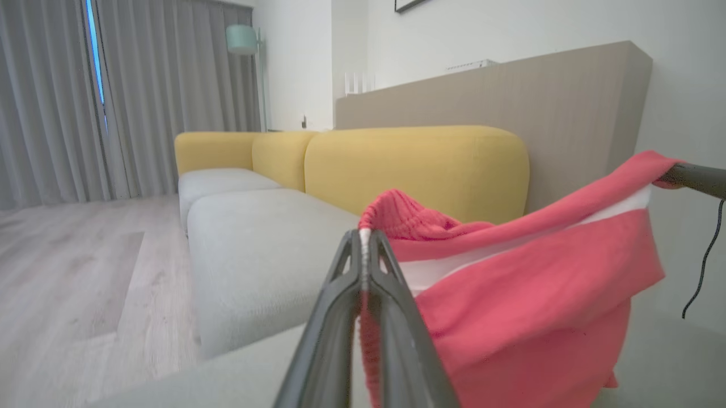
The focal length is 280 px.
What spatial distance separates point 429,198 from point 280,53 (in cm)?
239.2

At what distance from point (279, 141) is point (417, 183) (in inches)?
51.60

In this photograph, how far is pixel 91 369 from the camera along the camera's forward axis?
74.2 centimetres

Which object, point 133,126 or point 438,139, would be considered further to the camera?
point 133,126

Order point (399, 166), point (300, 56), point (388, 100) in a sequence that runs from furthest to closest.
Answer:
point (300, 56) > point (388, 100) > point (399, 166)

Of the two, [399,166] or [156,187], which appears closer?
[399,166]

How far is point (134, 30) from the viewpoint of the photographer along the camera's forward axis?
98.63 inches

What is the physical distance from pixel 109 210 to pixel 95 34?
1630 mm

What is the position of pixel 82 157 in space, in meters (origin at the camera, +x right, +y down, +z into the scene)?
(-2.654, -0.570, 2.501)

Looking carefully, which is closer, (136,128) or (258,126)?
(136,128)

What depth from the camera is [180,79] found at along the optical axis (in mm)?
2796

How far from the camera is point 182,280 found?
1.23m

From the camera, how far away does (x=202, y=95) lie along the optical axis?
293.5 cm

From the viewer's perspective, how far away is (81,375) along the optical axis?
71.8 cm

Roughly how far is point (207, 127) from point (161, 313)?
2627 millimetres

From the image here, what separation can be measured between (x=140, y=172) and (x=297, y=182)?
221.1cm

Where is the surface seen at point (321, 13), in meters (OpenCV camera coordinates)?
(-0.270, -1.332, 1.777)

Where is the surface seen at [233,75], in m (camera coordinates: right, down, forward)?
(-1.452, -1.596, 3.057)

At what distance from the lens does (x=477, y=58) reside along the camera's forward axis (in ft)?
4.08

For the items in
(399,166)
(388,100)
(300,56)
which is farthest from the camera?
(300,56)

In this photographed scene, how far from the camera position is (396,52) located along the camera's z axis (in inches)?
65.39

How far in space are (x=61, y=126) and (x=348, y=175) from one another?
2.98 m

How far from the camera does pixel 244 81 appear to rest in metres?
3.13
